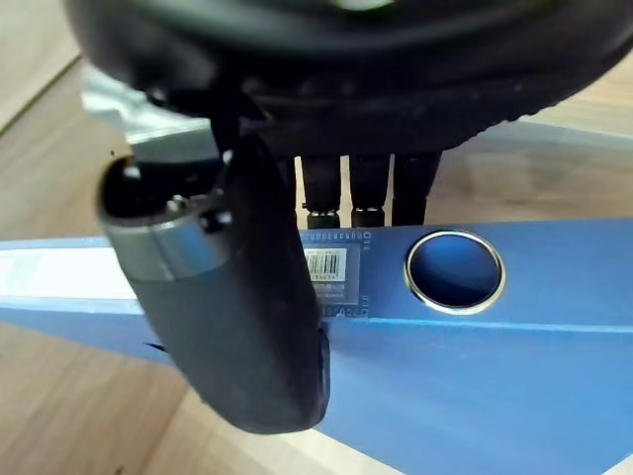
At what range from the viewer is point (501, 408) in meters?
0.113

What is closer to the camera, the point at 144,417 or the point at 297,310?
the point at 297,310

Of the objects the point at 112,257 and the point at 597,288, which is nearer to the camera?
the point at 597,288

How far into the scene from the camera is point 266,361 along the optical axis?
0.064 meters

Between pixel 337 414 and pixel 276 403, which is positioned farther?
pixel 337 414

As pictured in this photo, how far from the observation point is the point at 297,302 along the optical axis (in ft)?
0.216

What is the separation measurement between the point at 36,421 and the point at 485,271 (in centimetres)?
38.9

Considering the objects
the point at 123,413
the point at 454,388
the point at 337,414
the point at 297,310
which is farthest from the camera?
the point at 123,413

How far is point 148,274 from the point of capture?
5.0 cm

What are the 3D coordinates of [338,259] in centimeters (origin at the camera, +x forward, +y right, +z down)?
(9.6, 0.5, 0.6)

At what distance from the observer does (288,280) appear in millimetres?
62

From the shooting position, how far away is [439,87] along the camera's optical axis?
47 mm

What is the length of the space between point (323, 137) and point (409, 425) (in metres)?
0.136

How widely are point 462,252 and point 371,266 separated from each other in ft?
0.084

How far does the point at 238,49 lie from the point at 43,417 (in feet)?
1.269

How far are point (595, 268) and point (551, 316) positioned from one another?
2.0 cm

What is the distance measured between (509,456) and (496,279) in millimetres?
127

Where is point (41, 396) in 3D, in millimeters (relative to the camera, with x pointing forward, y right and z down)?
(265, -253, 138)

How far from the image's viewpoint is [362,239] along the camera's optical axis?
0.098m

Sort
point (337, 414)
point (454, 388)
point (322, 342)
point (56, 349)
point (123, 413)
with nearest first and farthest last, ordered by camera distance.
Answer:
point (322, 342), point (454, 388), point (337, 414), point (56, 349), point (123, 413)

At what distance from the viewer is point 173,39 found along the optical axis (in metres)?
0.040

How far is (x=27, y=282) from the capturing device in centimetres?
12.0

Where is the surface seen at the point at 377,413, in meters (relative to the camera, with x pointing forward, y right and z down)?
(0.133, 0.024, 0.075)
